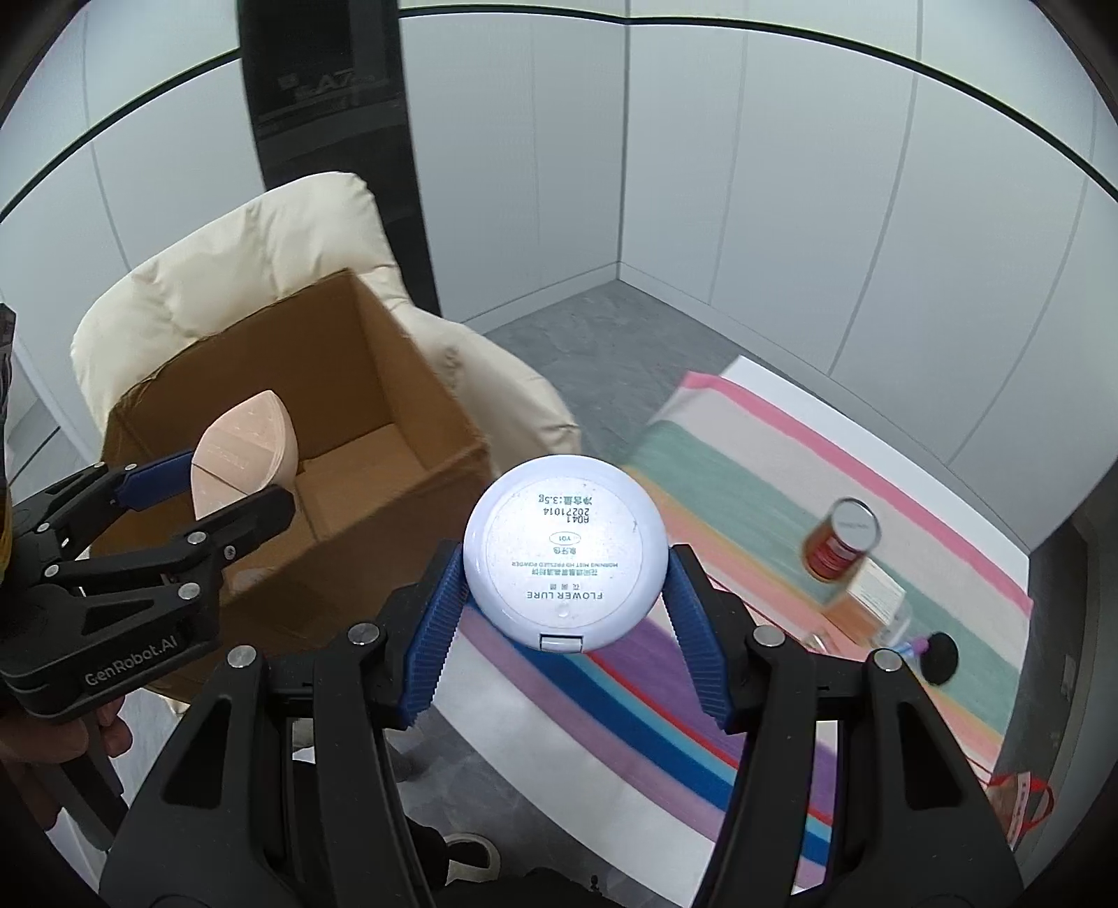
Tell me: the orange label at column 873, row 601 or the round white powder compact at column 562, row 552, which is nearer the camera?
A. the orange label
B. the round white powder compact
B.

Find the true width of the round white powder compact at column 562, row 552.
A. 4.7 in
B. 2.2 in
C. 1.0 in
B.

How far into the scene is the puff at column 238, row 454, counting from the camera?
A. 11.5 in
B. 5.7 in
B.

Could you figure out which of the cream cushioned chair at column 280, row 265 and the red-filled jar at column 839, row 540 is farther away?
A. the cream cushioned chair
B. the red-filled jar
A.

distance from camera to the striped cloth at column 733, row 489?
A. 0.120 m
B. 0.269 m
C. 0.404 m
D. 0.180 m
C.

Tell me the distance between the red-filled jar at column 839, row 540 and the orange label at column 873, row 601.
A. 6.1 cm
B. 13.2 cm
A.

